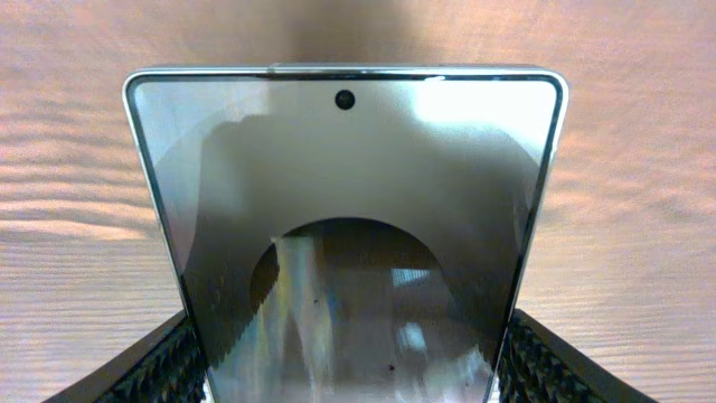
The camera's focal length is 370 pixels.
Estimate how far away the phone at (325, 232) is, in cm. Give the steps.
Real span ≈ 7.4 cm
Opposite edges: (163, 232), (531, 232)
Apparent span = 531 − 163 = 368 px
Distance from the camera = focal length × real span ÷ apparent span = 370 × 7.4 ÷ 368 = 7.4 cm
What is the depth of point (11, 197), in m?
0.192
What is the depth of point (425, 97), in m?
0.063
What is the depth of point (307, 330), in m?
0.085
